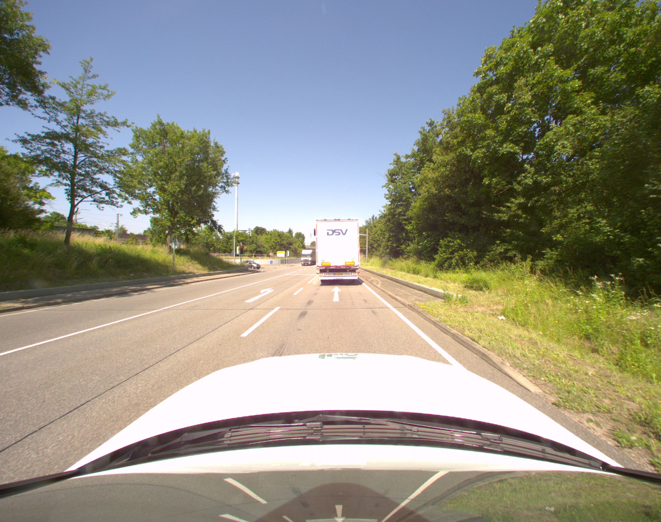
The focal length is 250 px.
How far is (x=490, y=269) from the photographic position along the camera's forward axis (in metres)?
11.7

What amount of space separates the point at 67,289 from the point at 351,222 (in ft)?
44.1

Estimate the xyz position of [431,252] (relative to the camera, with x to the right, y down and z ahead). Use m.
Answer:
(6.84, -0.46, 17.48)

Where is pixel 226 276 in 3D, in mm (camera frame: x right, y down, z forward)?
(-10169, 1553, 23161)

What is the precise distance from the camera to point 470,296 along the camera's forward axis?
8853mm

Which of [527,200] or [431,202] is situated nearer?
[527,200]

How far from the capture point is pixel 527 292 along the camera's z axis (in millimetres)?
7356

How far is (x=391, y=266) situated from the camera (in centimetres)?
2558

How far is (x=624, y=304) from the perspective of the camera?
568 cm

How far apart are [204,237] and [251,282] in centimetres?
5118

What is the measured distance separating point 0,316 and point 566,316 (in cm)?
1514

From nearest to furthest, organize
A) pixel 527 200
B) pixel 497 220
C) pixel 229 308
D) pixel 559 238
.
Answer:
pixel 229 308 < pixel 559 238 < pixel 527 200 < pixel 497 220

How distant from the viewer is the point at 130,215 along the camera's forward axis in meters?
23.6

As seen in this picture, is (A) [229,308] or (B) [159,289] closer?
(A) [229,308]

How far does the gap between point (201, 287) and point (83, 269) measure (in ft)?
19.5

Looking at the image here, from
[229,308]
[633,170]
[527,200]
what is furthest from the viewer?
[527,200]

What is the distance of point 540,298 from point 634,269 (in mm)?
1973

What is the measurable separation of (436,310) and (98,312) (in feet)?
33.4

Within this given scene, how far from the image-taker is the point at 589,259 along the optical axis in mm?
8202

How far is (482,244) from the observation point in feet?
39.5

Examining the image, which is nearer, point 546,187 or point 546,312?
point 546,312

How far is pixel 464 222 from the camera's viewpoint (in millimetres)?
12924

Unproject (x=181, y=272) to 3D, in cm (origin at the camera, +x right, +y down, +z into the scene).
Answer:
(-1279, 110, 2065)
